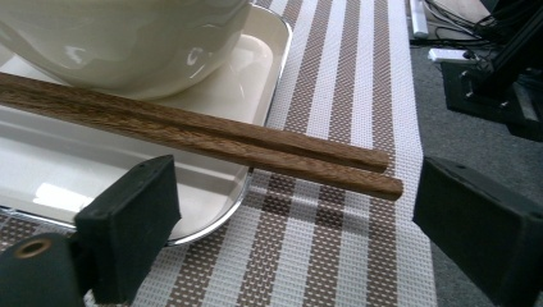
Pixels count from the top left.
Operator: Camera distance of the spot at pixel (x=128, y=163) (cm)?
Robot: 12.1 cm
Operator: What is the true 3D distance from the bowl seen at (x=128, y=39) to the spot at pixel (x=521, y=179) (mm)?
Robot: 1286 mm
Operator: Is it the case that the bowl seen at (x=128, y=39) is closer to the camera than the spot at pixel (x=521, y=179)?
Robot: yes
